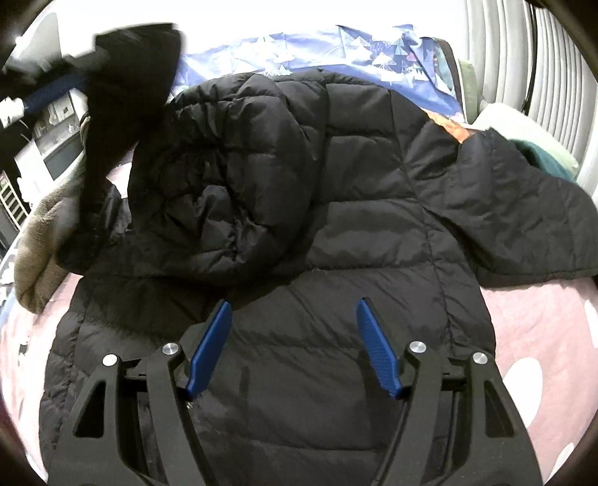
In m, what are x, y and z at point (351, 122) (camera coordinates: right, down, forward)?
(0.055, -0.121, 0.201)

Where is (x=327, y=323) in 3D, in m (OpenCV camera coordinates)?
(0.022, 0.055, 0.152)

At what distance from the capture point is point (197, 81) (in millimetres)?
773

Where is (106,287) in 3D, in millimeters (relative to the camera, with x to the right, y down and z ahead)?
(-229, 51, 204)

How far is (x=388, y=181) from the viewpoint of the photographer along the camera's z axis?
7.68 inches

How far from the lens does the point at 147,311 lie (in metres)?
0.177

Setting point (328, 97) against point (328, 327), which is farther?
point (328, 97)

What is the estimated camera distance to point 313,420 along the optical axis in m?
0.105

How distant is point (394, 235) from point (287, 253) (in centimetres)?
9.3

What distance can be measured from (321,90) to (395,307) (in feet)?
0.668

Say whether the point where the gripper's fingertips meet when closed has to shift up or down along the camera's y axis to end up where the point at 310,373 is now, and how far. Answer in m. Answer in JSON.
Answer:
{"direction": "down", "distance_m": 0.044}

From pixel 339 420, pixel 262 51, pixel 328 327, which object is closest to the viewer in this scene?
pixel 339 420

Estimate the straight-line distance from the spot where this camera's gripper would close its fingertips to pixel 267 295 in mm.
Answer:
57

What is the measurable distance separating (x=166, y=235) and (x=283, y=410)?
0.567 ft

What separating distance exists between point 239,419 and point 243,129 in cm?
21.7

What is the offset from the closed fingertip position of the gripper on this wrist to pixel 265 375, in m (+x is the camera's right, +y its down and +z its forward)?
(-0.021, 0.049, 0.003)

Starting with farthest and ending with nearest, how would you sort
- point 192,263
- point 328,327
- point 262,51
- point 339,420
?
1. point 262,51
2. point 192,263
3. point 328,327
4. point 339,420

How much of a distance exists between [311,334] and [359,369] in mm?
41

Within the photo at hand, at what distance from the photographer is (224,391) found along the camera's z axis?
4.97 inches

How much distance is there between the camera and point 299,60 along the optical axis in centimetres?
72.1

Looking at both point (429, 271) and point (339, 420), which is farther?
point (429, 271)

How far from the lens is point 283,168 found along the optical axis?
177 millimetres

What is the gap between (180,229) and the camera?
18.8 cm

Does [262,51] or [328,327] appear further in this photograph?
[262,51]

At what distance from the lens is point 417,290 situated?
0.154 m

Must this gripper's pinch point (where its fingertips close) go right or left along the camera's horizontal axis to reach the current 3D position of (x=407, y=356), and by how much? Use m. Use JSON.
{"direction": "right", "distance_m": 0.035}

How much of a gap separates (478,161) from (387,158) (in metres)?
0.101
